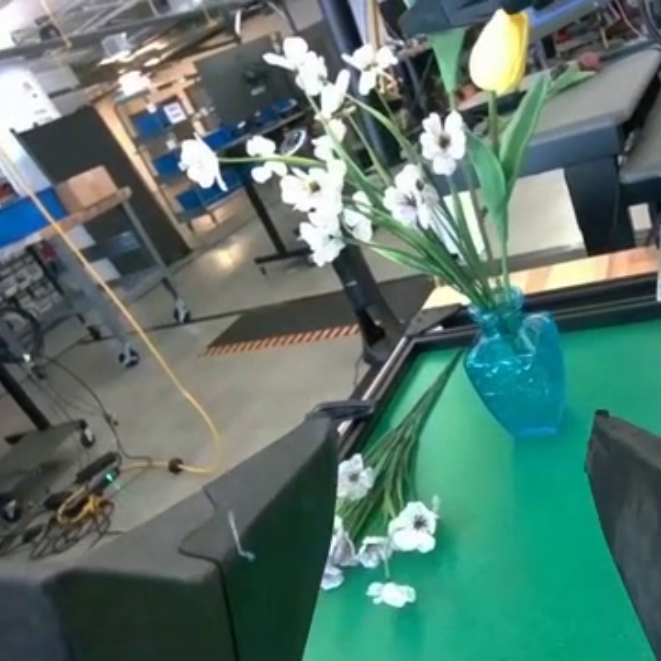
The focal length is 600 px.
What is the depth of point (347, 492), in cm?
48.1
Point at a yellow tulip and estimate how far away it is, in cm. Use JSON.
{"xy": [500, 48], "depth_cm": 36.3}
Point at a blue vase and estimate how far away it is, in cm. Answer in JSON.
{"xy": [515, 368], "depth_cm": 46.9}
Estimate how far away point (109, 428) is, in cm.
303.9
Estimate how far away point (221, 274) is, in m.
4.80
